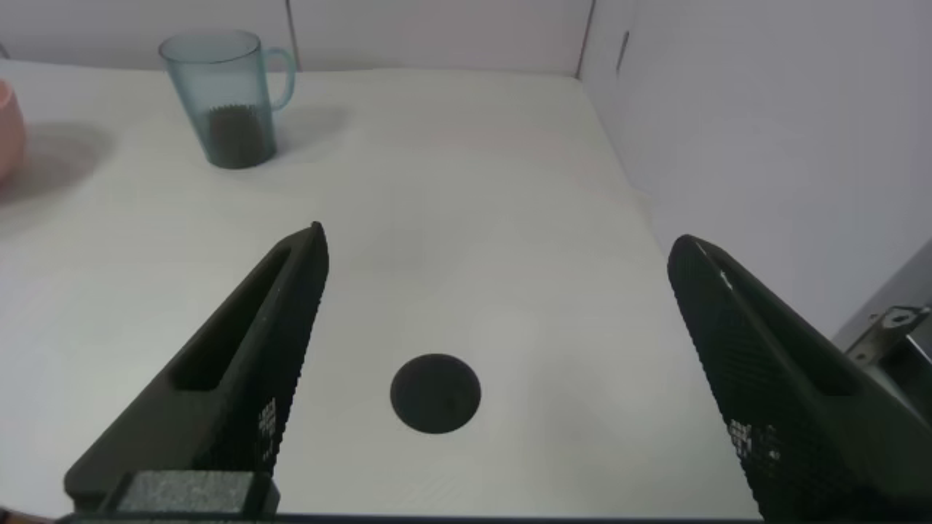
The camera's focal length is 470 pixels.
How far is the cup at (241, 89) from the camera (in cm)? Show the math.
Physical size ≈ 12.9 cm
Endpoints: (214, 30), (271, 156)
Apparent size = √((271 − 214)² + (156 − 30)²) = 138 px
Distance from the camera = focal length × physical size ÷ apparent size = 470 × 12.9 ÷ 138 = 43.9 cm
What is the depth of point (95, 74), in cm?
60.6
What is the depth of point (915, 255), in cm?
20.9
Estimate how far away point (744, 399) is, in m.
0.091
